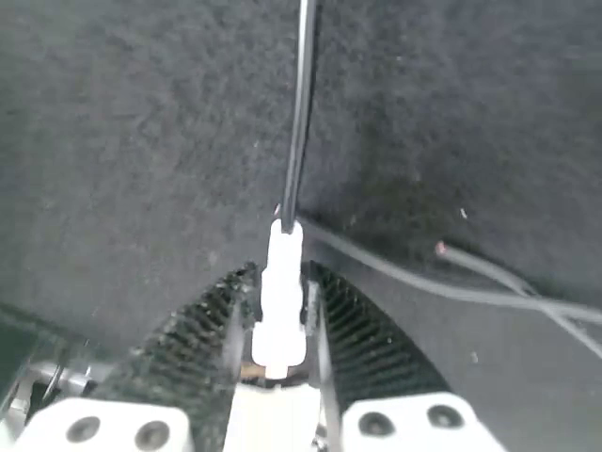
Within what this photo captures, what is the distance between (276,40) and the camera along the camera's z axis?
96 mm

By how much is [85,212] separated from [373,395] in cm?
10.8

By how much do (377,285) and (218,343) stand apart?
7.0 cm

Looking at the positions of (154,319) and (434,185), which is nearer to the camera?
(434,185)

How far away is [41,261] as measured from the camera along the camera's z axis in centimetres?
16.1

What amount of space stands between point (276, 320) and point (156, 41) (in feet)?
0.254

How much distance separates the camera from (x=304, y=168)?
0.120 meters

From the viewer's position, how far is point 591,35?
0.291 ft

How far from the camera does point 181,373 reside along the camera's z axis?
0.088 m

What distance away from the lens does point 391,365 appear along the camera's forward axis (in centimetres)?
9.0

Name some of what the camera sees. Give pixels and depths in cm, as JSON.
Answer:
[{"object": "plug", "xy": [282, 304], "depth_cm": 12.1}]

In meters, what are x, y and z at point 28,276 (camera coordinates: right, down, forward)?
(-0.105, 0.022, 0.169)

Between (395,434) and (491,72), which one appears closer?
(395,434)

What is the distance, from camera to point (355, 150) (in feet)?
0.375

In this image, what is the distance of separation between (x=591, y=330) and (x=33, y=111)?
0.194 metres

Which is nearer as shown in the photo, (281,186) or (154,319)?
(281,186)

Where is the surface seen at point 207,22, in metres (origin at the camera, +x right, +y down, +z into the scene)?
(-0.020, -0.044, 0.095)

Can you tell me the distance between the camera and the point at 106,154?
123mm
